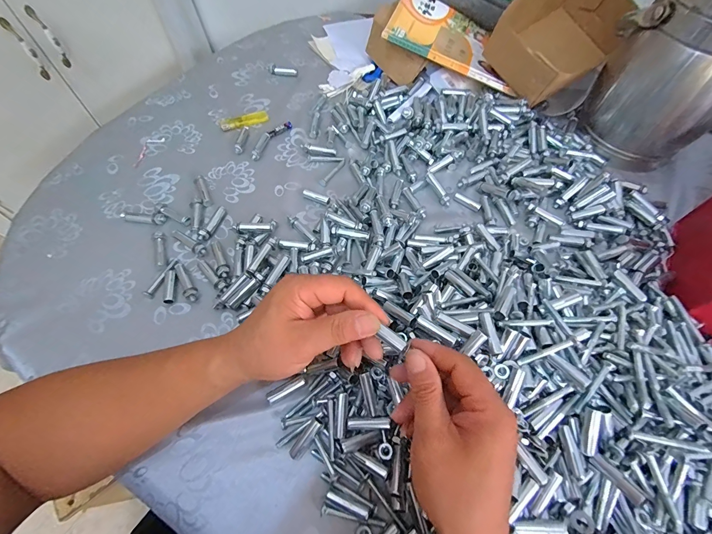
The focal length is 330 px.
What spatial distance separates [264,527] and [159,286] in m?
0.272

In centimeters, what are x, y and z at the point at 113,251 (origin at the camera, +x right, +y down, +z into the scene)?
(-30.2, -1.9, 40.8)

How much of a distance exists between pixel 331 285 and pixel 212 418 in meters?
0.190

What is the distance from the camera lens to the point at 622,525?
0.270 metres

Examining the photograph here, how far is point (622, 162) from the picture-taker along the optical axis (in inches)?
19.19

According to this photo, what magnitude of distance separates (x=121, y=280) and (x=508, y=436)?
42.7cm

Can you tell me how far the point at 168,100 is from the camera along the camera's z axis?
56.0 centimetres

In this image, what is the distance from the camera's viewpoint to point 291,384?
1.077ft

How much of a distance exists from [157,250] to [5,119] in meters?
0.976

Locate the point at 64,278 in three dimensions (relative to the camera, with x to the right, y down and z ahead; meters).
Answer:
(-0.348, 0.014, 0.391)

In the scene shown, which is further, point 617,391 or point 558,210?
point 558,210

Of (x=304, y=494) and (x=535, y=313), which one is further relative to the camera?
(x=535, y=313)

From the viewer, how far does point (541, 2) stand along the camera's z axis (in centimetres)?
53.3

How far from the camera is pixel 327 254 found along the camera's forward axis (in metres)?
0.397

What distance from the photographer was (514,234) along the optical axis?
0.424 meters

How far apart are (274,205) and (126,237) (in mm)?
190

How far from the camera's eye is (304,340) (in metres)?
0.242

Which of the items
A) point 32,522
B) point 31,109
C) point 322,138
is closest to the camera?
point 322,138

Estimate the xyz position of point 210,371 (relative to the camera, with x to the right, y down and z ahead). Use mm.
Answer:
(-114, 82, 258)

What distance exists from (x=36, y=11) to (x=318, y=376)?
1.105 m

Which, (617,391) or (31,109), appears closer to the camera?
(617,391)

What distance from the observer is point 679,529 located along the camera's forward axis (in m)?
0.258

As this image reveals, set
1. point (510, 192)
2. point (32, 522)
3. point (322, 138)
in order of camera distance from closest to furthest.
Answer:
1. point (510, 192)
2. point (322, 138)
3. point (32, 522)
